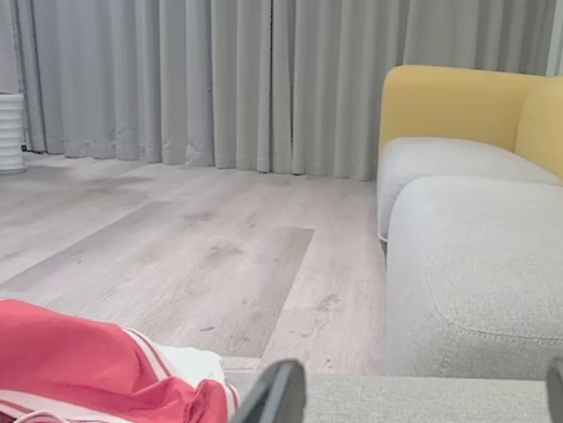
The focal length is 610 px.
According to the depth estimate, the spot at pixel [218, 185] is 11 feet from the camera.
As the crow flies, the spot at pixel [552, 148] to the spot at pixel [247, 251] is 4 feet.
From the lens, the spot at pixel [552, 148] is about 7 feet away.
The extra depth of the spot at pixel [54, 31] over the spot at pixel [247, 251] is 6 feet.
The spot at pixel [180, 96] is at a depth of 12 feet.
